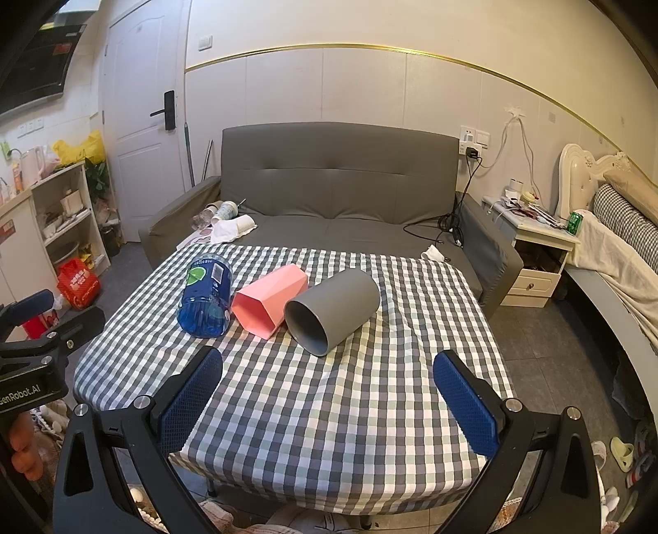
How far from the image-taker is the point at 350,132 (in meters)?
1.001

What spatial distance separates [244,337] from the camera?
0.971 ft

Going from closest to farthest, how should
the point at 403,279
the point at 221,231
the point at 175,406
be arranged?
the point at 175,406, the point at 403,279, the point at 221,231

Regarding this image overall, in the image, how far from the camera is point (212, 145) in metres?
1.161

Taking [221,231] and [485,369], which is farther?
[221,231]

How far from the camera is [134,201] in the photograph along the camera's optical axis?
139.9 centimetres

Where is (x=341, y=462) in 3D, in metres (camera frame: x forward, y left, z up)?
(0.176, -0.010, -0.161)

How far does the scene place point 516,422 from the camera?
5.2 centimetres

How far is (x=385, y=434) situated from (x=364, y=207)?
1032 millimetres

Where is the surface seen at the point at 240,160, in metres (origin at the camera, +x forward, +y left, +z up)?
(1.101, 0.439, 0.567)

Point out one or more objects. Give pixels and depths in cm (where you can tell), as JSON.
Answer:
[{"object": "nightstand", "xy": [539, 247]}, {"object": "blue printed cup", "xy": [225, 211], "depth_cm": 103.8}, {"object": "pink faceted cup", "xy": [269, 300], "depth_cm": 27.4}, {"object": "grey round cup", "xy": [331, 306], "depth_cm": 25.7}]

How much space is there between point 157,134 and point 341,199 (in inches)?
49.05

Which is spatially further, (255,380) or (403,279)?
(403,279)

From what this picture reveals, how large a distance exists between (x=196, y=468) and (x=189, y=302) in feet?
0.592

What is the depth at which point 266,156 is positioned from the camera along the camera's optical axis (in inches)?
42.63

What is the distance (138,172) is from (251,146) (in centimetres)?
96.3

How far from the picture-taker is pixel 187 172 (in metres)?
1.257

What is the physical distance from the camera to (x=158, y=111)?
1.007 metres
